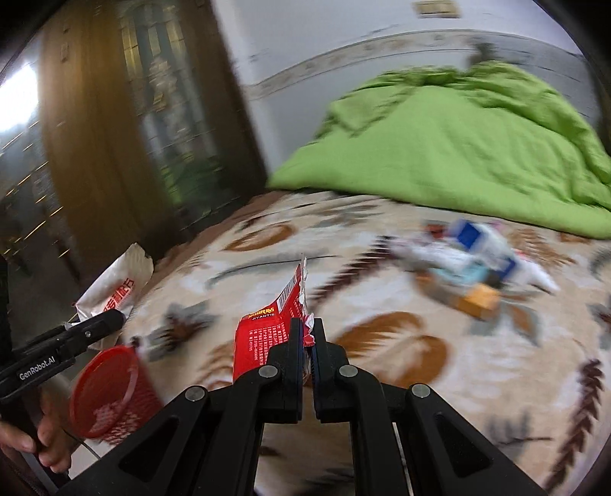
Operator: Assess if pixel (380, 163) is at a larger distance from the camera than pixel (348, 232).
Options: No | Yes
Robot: Yes
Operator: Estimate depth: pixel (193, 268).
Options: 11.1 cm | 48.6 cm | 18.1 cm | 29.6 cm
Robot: 48.6 cm
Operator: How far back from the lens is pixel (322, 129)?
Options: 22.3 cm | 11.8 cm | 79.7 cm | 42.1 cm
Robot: 79.7 cm
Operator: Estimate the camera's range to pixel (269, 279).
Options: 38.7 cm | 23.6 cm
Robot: 38.7 cm
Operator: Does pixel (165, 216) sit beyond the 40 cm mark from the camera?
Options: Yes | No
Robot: Yes
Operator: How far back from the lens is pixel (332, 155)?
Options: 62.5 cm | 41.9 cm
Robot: 62.5 cm
